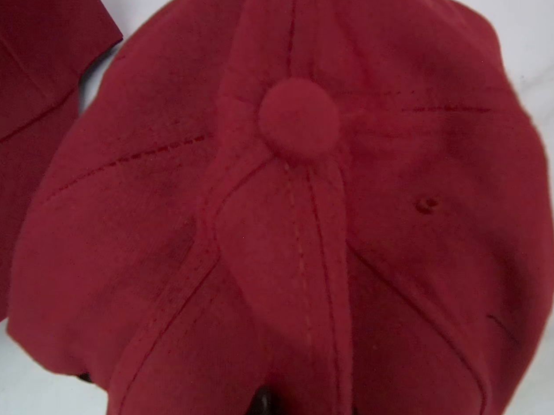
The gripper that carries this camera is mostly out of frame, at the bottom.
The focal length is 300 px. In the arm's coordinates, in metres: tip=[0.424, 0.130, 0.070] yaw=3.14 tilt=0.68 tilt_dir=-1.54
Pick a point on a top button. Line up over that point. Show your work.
Top button: at (299, 111)
Going straight down, the gripper lands at: (301, 406)
Offset right in the image ≈ 0.000 m
Offset up in the image ≈ 0.073 m
Image right, in the arm's axes = (cos(yaw), sin(yaw)) = (cos(3.14), sin(3.14)) = (-1.000, 0.002)
Image up, in the arm's axes = (-sin(yaw), cos(yaw)) = (-0.002, -1.000)
Move = offset right · image right + offset up · image up = 0.000 · (-1.000, 0.002) + 0.073 · (-0.002, -1.000) = (0.000, -0.073) m
Goal = tip + move = (0.424, 0.130) + (0.000, -0.073) = (0.424, 0.057) m
Distance to move = √(0.000² + (-0.073)²) = 0.073 m
Lined up before the move (within 0.02 m)? 0.073 ≥ 0.02, so no
